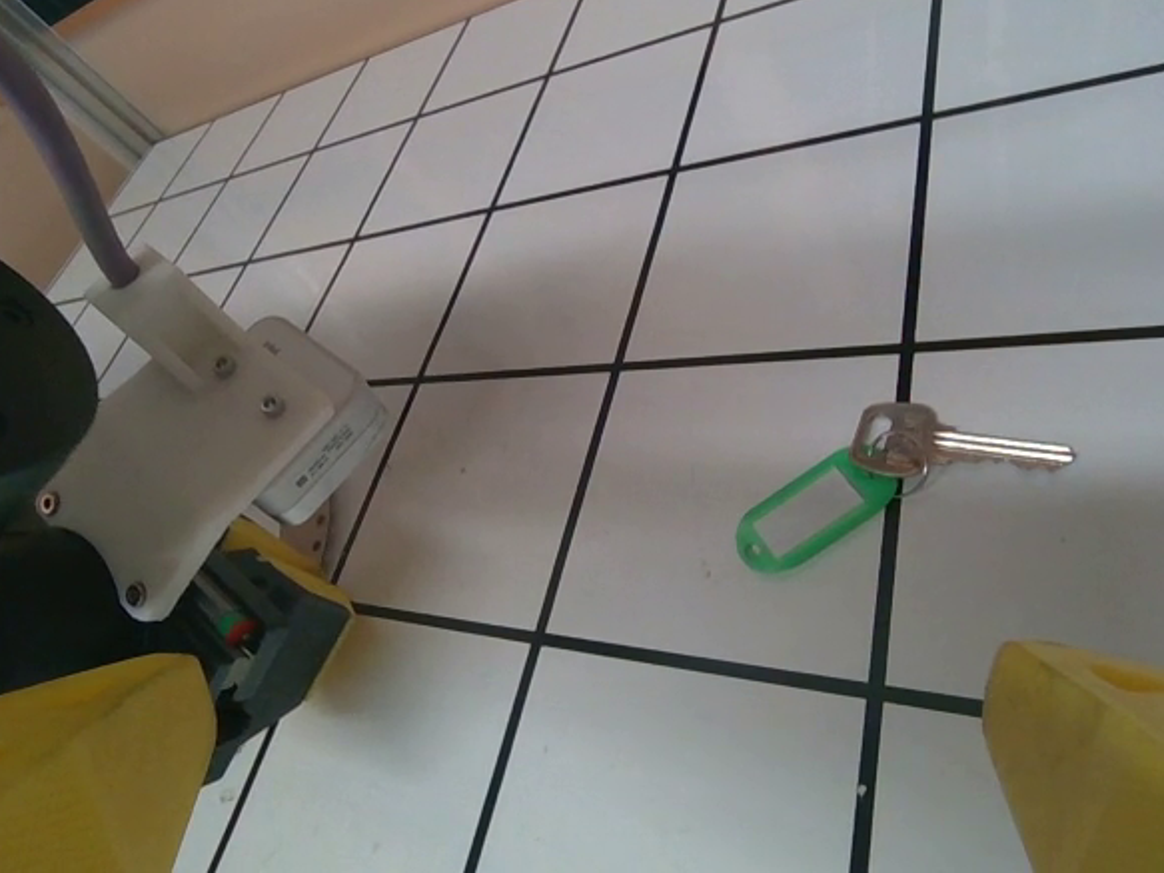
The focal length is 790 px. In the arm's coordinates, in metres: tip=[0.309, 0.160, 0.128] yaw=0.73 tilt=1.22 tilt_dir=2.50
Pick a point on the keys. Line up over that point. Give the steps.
Keys: pixel (817, 510)
Where the gripper would land: (848, 863)
Offset right in the picture ≈ 0.012 m, after correcting for the viewing angle (in raw pixels, the point is left of the landing spot)
Offset up in the picture ≈ 0.086 m
Picture right, in the arm's axes = (cos(yaw), sin(yaw)) = (cos(0.73), sin(0.73)) = (0.745, 0.667)
Picture up, in the arm's axes = (-sin(yaw), cos(yaw)) = (-0.667, 0.745)
Move = offset right × picture right + offset up × picture up = 0.012 × (0.745, 0.667) + 0.086 × (-0.667, 0.745) = (-0.048, 0.072) m
Goal = tip + move = (0.309, 0.160) + (-0.048, 0.072) = (0.261, 0.232) m
Distance to move = √((-0.048)² + 0.072²) = 0.087 m
Lined up before moving (within 0.02 m)? 0.087 ≥ 0.02, so no
